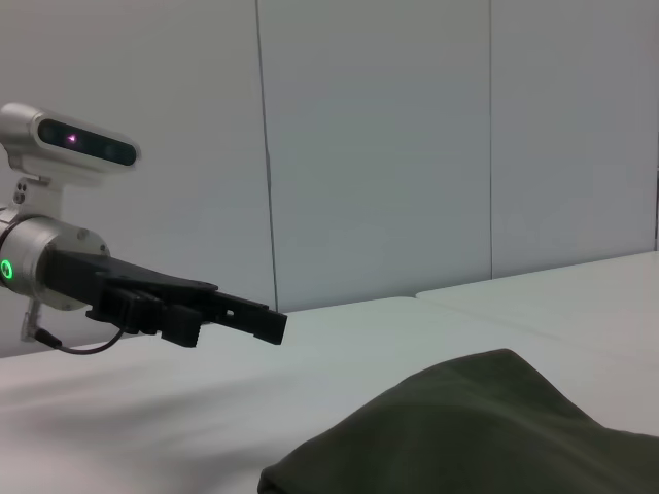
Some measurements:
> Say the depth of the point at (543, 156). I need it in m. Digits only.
1.080
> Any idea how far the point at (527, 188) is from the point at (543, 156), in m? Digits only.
0.062
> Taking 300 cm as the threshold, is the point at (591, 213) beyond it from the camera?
Nope.
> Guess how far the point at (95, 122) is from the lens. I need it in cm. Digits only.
75.4
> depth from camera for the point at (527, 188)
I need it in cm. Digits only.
107.5
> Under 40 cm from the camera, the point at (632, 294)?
Nope.
